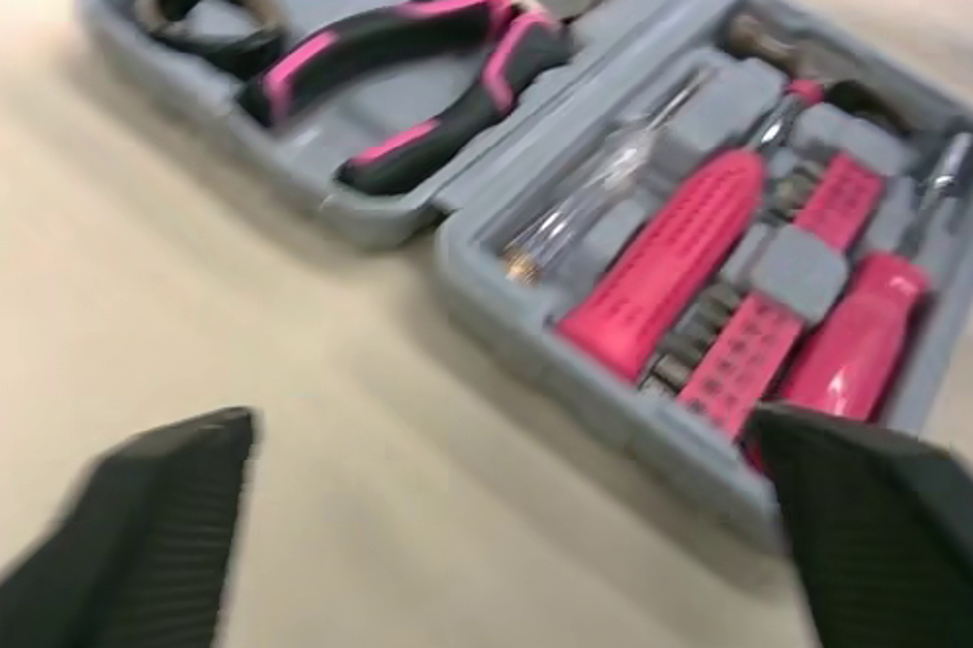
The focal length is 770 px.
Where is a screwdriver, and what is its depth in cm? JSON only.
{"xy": [842, 374], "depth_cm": 19.1}
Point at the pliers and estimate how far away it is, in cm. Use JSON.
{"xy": [523, 12], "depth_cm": 24.7}
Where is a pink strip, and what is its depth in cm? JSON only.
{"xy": [280, 77], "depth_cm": 20.4}
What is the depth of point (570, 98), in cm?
22.8
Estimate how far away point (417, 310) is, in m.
0.202
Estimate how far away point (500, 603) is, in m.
0.164
